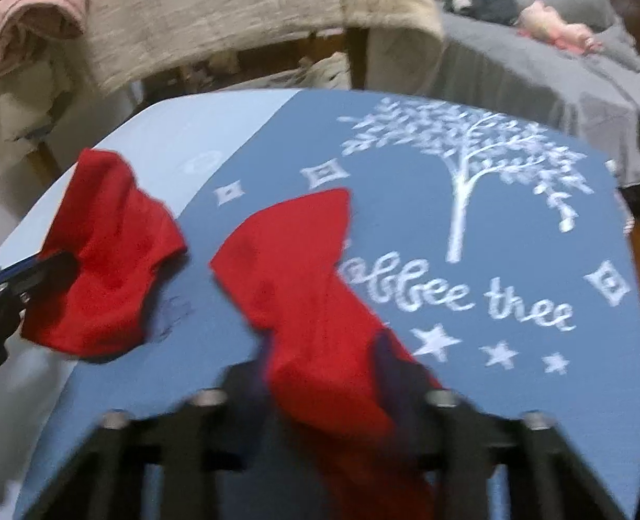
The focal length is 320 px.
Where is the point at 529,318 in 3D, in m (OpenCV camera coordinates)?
(0.096, 0.027, 0.123)

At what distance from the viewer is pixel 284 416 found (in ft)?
0.36

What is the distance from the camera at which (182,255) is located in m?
0.18

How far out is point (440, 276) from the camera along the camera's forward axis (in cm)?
14.5

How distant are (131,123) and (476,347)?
1.536 feet

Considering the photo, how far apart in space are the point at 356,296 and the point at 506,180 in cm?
13.4

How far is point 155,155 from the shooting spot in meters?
0.27

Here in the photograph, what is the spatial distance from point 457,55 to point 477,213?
0.93m

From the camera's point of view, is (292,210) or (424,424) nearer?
(424,424)

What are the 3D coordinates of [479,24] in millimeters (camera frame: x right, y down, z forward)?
(596, -894, 857)

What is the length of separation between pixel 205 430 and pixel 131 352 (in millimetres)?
101

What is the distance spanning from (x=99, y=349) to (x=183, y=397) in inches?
2.09

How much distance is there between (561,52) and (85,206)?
43.56 inches

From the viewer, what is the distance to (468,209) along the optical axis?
171 mm

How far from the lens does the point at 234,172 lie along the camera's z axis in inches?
8.82

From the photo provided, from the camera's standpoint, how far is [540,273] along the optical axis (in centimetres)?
13.6

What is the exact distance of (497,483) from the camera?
8.2cm

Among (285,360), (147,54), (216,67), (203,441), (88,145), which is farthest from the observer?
(216,67)

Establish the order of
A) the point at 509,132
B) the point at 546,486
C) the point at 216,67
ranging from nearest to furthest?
the point at 546,486
the point at 509,132
the point at 216,67

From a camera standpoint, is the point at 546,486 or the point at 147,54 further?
the point at 147,54

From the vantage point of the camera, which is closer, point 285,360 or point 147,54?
point 285,360

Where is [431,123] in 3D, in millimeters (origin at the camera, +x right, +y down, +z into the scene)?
(92, -112, 236)

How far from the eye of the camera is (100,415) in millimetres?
116
